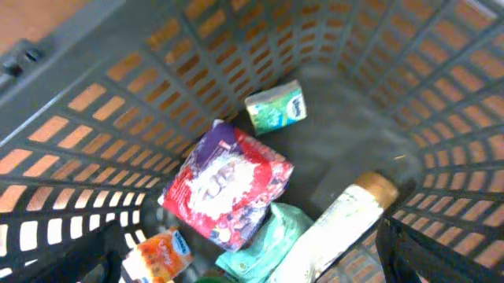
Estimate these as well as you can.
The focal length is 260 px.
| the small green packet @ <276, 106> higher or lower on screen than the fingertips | higher |
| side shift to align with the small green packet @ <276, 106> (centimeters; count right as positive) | 3.0 |
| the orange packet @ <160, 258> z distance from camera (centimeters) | 30.1 |
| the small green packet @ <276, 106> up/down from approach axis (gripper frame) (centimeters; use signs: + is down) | 3.4 |
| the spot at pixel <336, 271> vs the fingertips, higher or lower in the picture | lower |
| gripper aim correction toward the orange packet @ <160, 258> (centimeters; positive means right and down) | -11.0, 18.4 |
